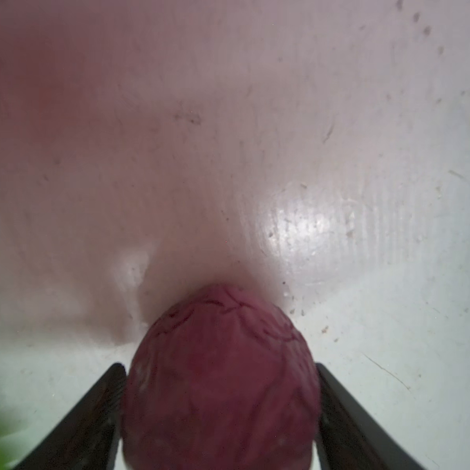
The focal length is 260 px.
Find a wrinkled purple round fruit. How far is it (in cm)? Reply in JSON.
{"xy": [221, 378], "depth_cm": 7.0}
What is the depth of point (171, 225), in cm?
8.7
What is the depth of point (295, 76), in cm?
7.1
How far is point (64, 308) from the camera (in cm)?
9.6
